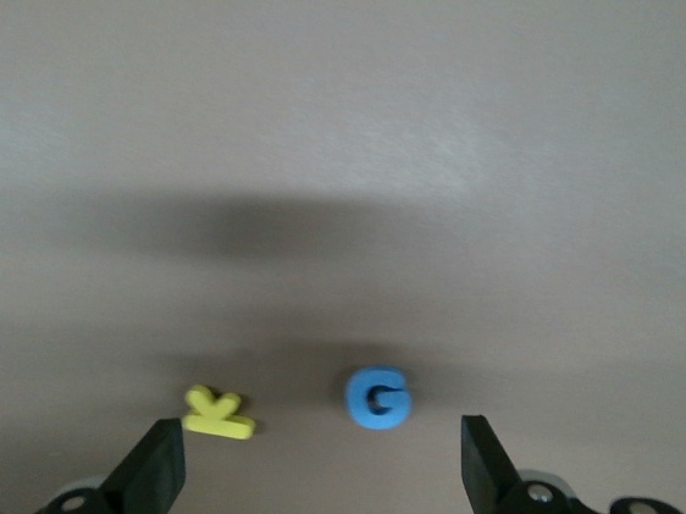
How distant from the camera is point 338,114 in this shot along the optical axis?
0.740 ft

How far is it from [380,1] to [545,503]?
8.22 inches

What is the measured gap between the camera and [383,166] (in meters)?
0.23

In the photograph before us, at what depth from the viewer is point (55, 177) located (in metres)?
0.23

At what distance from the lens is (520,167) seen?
0.743 ft

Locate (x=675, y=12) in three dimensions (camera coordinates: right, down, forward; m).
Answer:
(0.154, -0.113, 0.212)

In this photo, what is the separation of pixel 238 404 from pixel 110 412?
0.225ft

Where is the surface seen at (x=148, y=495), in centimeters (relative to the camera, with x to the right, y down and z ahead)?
(-5.1, 6.2, 12.5)

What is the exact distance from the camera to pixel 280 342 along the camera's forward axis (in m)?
0.24

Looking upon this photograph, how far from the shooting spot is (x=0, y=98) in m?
0.23

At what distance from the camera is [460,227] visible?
23.2 centimetres

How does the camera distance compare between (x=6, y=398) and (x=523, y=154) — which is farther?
(x=6, y=398)

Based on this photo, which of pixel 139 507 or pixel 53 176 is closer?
pixel 139 507

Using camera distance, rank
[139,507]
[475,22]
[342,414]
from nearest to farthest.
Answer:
1. [139,507]
2. [475,22]
3. [342,414]

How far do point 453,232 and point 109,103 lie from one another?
0.18 metres

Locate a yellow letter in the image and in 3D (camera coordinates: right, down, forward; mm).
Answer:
(216, 413), at (-64, 79, 242)

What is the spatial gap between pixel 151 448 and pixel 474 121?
0.19 m

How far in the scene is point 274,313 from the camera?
0.24 m
